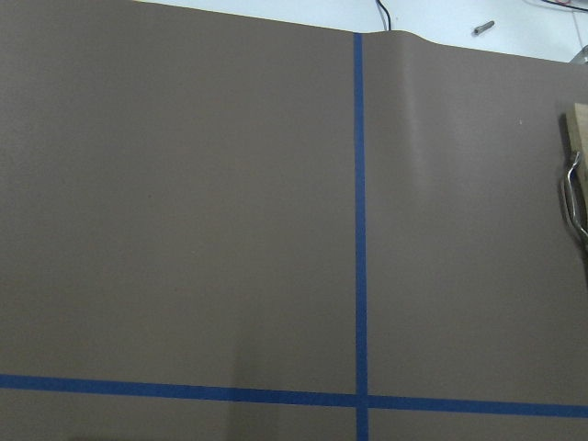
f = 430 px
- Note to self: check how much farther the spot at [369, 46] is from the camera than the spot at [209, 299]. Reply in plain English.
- Depth difference is 12.1 cm.
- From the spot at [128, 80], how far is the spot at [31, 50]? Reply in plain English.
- About 10.1 cm.
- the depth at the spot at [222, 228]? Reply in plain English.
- It's about 39.0 cm away.
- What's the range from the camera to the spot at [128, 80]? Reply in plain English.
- 43.0 cm, roughly.
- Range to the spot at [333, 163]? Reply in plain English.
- It's about 42.8 cm away.
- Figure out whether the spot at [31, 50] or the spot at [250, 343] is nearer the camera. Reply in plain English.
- The spot at [250, 343] is closest.
